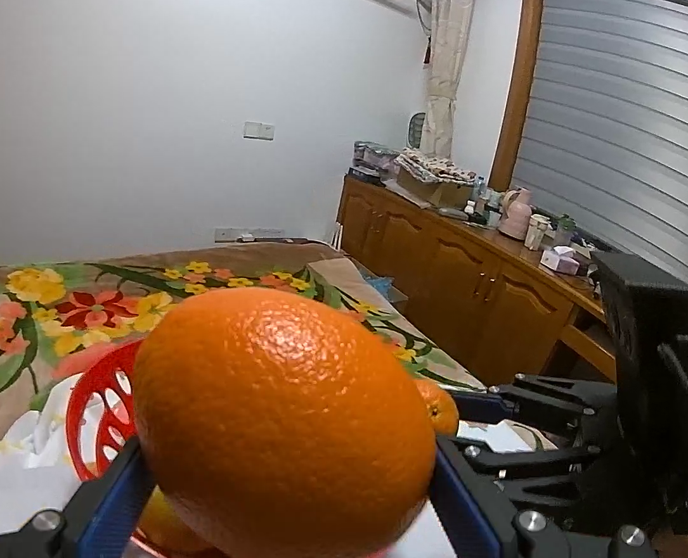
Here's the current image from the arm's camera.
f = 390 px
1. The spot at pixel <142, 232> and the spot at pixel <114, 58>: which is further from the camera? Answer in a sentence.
The spot at pixel <142, 232>, it's more distant.
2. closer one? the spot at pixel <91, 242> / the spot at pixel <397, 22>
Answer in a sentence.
The spot at pixel <91, 242> is closest.
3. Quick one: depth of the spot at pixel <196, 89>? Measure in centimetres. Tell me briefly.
Around 170 cm.
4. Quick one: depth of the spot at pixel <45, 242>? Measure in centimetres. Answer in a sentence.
It's roughly 157 cm from the lens.
